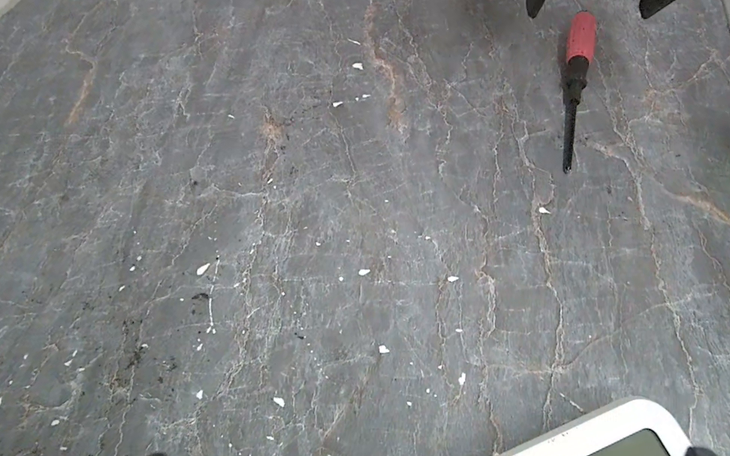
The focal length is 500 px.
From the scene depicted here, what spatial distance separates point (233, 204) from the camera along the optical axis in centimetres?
37.1

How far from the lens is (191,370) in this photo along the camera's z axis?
30.6 cm

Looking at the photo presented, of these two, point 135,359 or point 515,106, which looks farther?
point 515,106

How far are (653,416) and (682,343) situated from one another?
81 mm

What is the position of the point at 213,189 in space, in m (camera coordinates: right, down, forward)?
(-0.106, -0.027, 0.381)

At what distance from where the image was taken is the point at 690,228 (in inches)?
12.03

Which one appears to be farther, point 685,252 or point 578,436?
point 685,252

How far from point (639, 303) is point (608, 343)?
0.109 feet

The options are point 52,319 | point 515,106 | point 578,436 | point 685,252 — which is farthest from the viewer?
point 515,106

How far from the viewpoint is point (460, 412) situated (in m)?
0.27

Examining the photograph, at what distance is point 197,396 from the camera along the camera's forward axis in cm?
29.7

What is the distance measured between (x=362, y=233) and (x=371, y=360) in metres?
0.08

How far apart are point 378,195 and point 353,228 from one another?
3.1 cm

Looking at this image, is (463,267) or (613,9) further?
(613,9)

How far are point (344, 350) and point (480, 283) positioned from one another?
90mm

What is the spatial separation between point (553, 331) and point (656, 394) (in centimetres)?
6.0

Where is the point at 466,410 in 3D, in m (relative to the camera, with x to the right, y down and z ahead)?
(0.055, 0.090, 0.269)

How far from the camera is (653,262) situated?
0.30m

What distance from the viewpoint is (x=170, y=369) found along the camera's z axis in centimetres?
30.9

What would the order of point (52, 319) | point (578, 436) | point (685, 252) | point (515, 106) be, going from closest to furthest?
point (578, 436) < point (685, 252) < point (52, 319) < point (515, 106)

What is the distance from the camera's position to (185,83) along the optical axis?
1.488 ft

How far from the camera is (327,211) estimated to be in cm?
35.6

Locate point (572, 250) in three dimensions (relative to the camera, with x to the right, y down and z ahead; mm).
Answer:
(134, 13, 310)
